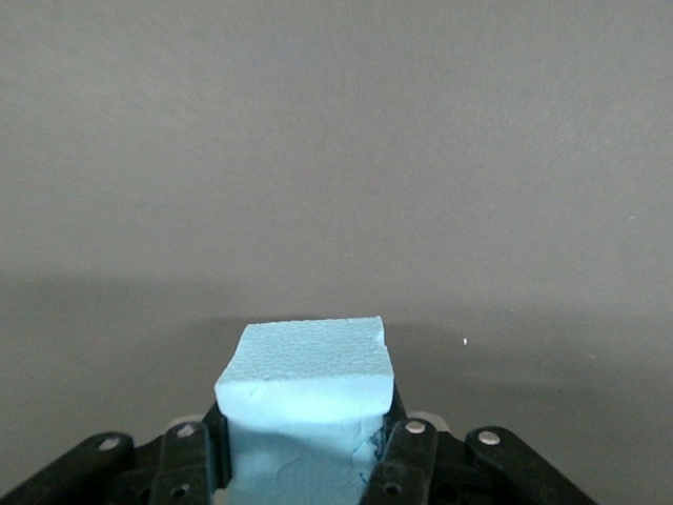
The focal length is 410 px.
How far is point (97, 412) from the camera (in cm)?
23.4
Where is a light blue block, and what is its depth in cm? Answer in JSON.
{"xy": [305, 386], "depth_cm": 12.9}
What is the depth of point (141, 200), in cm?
22.1
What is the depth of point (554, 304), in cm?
22.8
